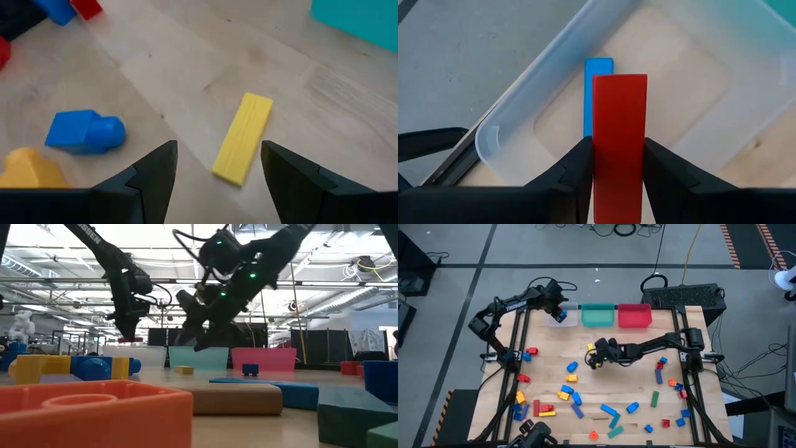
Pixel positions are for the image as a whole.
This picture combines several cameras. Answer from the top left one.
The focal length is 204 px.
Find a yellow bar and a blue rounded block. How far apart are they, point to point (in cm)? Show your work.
Yellow bar: at (243, 138), depth ≈ 15.0 cm
Blue rounded block: at (86, 130), depth ≈ 16.5 cm
Difference in the image plane ≈ 12.5 cm
Depth difference = 16.5 − 15.0 = 1.5 cm
Distance = √(difference in the image plane² + depth difference²) = √(12.5² + 1.5²) = 12.6 cm
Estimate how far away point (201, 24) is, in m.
0.240
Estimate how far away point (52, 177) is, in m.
0.171
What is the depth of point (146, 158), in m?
0.083
